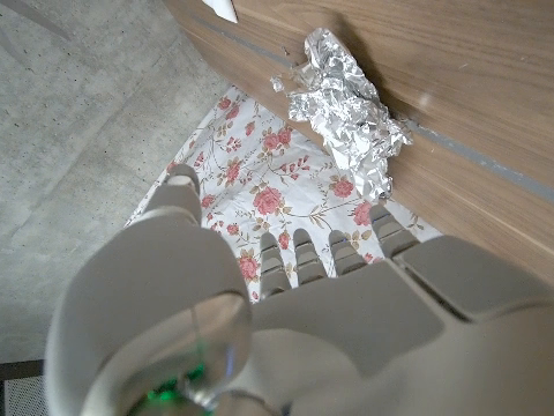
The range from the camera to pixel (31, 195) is 88.0 cm.
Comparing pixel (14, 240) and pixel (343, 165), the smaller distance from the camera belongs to pixel (343, 165).
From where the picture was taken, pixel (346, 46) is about 31.9 cm away.
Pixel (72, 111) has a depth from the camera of 83.0 cm.
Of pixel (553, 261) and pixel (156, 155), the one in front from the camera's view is pixel (553, 261).
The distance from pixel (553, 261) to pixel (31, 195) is 132.4 cm.
